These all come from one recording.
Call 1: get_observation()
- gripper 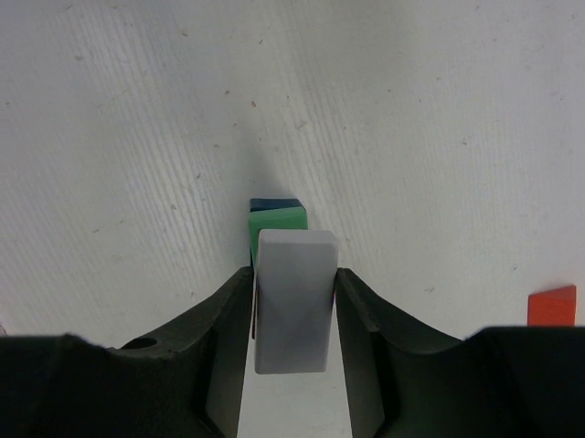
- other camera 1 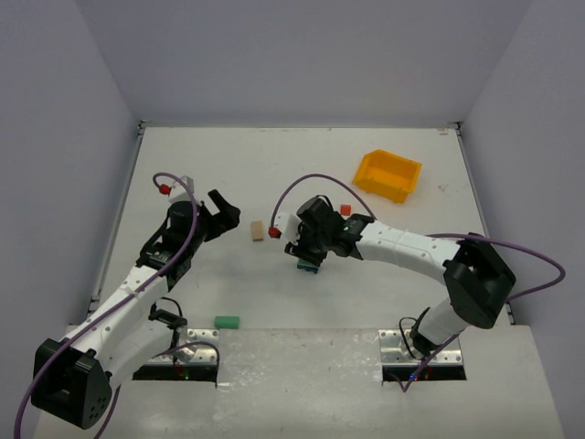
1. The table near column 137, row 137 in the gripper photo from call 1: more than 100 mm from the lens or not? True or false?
True.
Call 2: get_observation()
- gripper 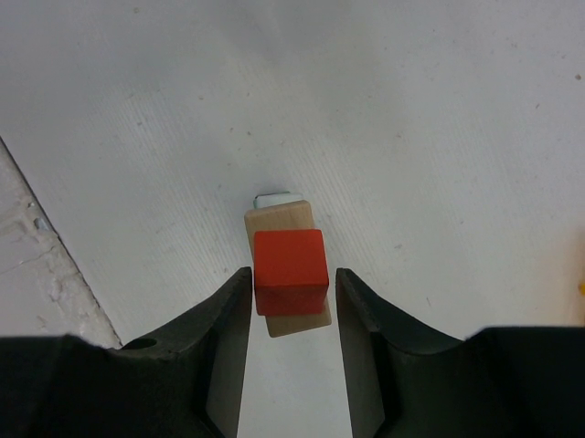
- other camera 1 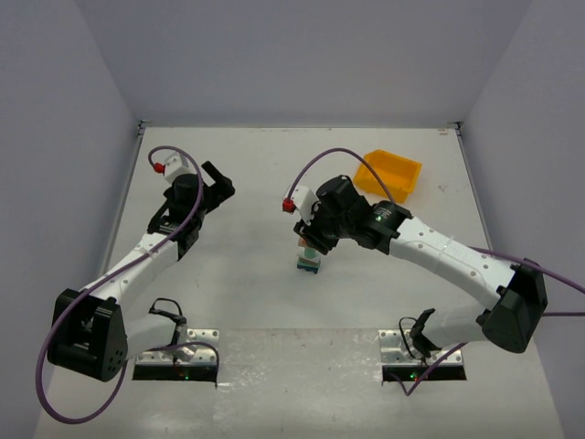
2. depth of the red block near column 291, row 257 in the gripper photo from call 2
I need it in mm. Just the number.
136
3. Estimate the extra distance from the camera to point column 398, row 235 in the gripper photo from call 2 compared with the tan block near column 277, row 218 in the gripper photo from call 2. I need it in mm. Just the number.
182
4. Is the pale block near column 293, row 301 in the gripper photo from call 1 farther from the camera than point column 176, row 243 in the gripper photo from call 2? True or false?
False.
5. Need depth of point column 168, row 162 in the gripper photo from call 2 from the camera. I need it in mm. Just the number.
310
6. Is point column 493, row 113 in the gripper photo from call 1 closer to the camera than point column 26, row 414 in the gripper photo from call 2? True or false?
False.
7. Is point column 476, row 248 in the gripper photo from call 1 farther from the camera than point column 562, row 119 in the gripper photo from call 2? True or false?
False.
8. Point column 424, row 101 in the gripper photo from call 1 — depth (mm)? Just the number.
219
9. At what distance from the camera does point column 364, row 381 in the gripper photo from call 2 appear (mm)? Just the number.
88
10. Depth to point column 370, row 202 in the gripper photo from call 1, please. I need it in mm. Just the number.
229
